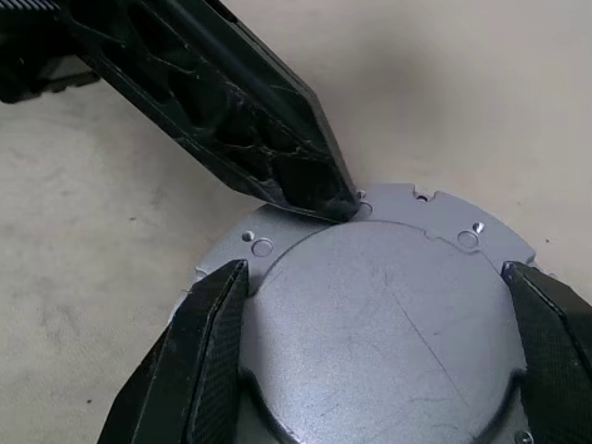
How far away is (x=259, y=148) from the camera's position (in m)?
0.110

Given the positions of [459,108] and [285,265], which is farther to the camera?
[459,108]

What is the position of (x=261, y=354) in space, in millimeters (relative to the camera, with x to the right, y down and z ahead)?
(-6, 24, 94)

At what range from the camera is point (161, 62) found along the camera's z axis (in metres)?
0.104

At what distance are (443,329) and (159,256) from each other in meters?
0.088

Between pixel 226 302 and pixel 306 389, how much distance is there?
2.1 cm

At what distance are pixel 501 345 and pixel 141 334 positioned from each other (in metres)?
0.092

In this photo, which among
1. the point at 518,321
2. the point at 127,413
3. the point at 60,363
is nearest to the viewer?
the point at 127,413

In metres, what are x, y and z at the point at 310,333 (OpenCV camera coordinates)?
(0.003, 0.021, 0.095)

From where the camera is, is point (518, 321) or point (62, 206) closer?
point (518, 321)

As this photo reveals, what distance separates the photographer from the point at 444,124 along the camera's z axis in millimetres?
171

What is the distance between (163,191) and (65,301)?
43mm

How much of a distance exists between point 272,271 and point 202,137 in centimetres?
3.3

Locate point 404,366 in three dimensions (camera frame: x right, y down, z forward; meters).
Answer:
(0.020, 0.026, 0.090)

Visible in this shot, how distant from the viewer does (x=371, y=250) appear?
0.106 metres

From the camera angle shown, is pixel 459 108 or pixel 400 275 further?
pixel 459 108

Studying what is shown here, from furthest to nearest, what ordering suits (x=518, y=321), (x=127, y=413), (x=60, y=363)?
(x=60, y=363), (x=518, y=321), (x=127, y=413)

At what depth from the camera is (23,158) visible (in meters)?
0.170

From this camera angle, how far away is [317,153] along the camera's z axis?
108 millimetres

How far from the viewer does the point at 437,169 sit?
6.39 inches

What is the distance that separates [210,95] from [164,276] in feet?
0.201

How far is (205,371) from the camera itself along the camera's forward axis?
0.074 m

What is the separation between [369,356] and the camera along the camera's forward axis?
0.300ft
